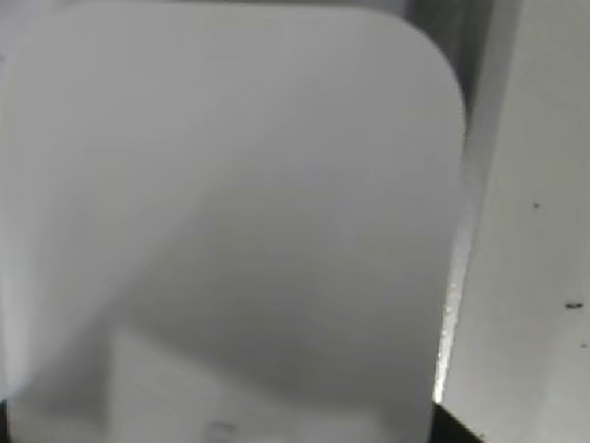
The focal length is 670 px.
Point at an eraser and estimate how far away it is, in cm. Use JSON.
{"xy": [230, 301], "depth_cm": 9.1}
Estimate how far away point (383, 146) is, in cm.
8.8
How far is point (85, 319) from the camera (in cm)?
9.1
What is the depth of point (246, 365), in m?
0.094
